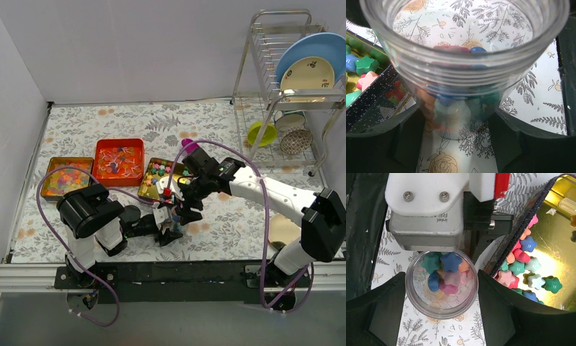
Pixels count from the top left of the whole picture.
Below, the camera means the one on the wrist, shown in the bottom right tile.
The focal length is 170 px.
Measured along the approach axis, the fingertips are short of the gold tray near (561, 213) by 11.8cm.
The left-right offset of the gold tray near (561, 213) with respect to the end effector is 17.4cm to the right.
